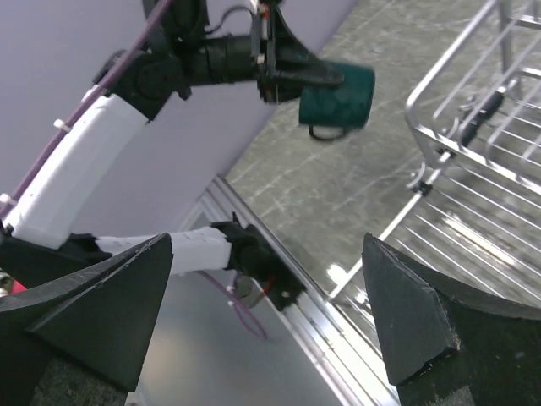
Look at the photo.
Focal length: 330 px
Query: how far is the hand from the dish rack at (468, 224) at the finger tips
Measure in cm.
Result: 44.9 centimetres
